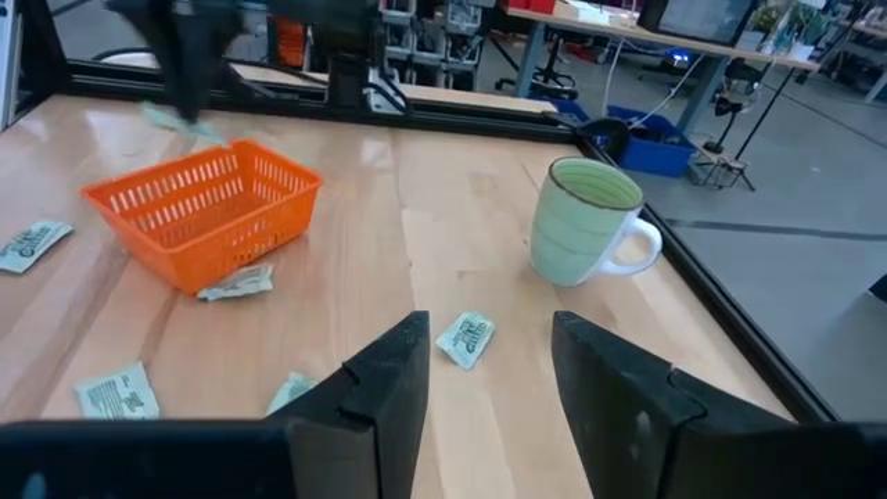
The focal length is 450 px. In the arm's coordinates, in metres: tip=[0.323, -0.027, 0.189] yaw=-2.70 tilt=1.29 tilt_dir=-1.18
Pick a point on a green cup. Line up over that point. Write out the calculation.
Green cup: at (582, 221)
Spot straight below the gripper: below the image
Offset right in the image ≈ 0.123 m
Offset up in the image ≈ 0.245 m
Image right, in the arm's axes = (cos(yaw), sin(yaw)) = (cos(-2.70), sin(-2.70)) = (-0.904, -0.427)
Image up, in the arm's axes = (-sin(yaw), cos(yaw)) = (0.427, -0.904)
Move = offset right × image right + offset up × image up = 0.123 × (-0.904, -0.427) + 0.245 × (0.427, -0.904) = (-0.007, -0.274) m
New position = tip + move = (0.323, -0.027) + (-0.007, -0.274) = (0.316, -0.301) m
Length of the move = √((-0.007)² + (-0.274)²) = 0.274 m
Lined up already (within 0.02 m)? 0.274 ≥ 0.02, so no
